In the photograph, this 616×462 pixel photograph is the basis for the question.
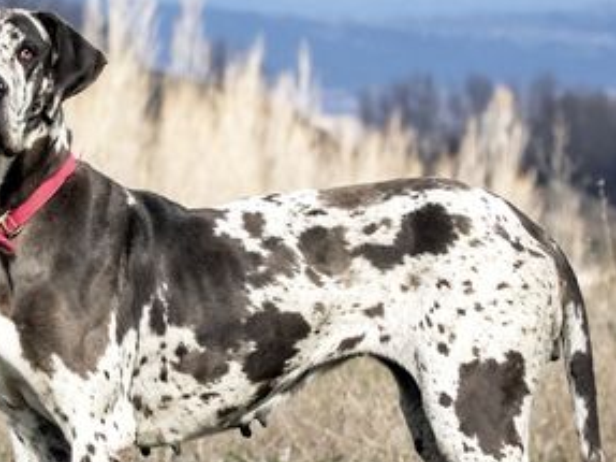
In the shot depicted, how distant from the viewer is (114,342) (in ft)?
18.1

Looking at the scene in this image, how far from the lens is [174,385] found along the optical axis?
5725mm

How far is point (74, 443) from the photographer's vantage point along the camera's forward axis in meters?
5.44

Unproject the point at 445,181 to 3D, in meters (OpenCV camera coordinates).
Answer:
(0.42, -0.15, 6.09)

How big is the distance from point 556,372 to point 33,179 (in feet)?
18.6

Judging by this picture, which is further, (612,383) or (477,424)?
(612,383)

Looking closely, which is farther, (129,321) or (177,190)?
(177,190)

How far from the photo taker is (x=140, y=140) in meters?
18.9

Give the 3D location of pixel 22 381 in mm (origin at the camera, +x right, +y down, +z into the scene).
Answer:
(-799, 421, 5495)

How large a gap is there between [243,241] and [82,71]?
706 millimetres

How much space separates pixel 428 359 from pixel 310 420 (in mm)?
4693

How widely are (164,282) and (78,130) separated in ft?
40.4

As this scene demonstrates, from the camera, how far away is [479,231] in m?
5.89

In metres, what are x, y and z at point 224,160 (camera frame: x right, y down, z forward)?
(-0.80, -0.68, 19.01)

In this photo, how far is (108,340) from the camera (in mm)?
5490

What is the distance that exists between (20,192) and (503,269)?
4.70ft

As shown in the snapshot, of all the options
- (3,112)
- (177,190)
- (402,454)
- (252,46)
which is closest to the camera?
(3,112)

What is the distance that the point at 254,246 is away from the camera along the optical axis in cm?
586

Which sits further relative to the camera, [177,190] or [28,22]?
[177,190]

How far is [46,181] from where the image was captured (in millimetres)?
5585

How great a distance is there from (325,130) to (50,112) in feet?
56.3

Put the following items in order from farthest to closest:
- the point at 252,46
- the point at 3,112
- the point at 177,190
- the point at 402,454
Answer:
the point at 252,46
the point at 177,190
the point at 402,454
the point at 3,112

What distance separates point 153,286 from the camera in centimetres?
568
